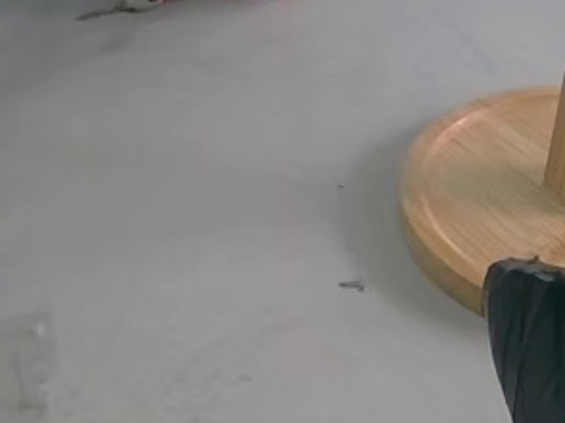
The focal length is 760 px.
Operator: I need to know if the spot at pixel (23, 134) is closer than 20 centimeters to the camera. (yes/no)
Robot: No
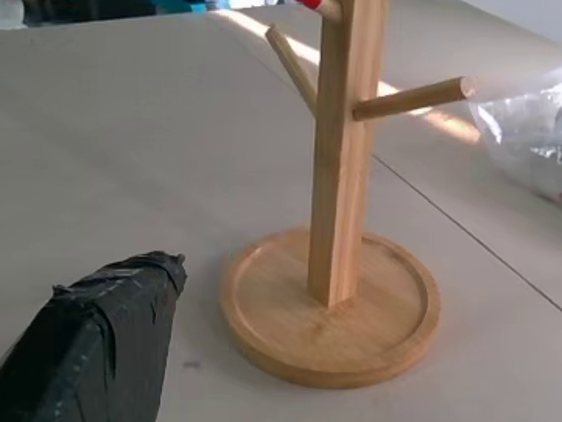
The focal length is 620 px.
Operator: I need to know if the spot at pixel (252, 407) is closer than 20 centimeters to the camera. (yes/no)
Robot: No
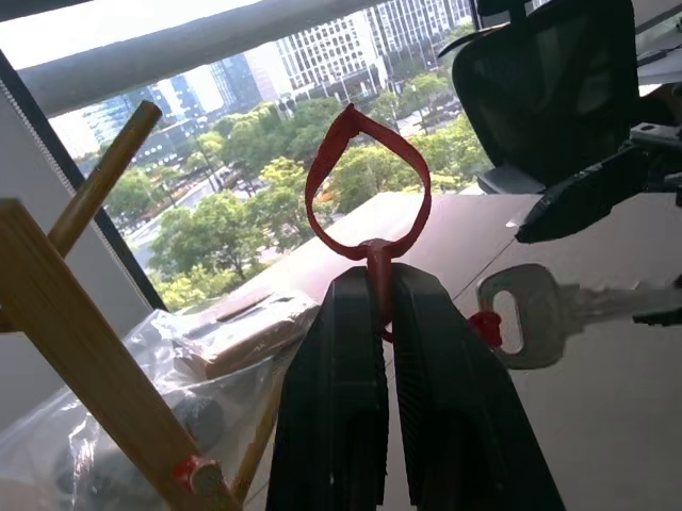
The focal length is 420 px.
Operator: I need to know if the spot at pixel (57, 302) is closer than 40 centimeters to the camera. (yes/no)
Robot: Yes
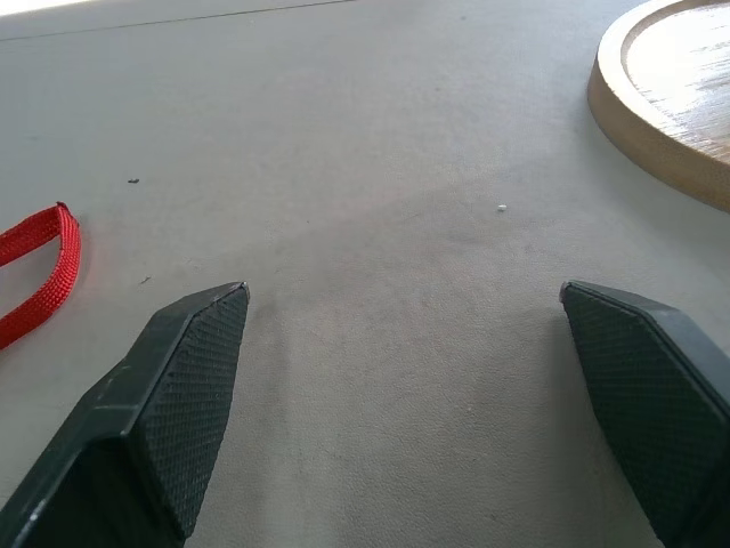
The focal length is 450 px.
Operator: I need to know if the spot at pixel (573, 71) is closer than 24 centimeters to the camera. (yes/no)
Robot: Yes
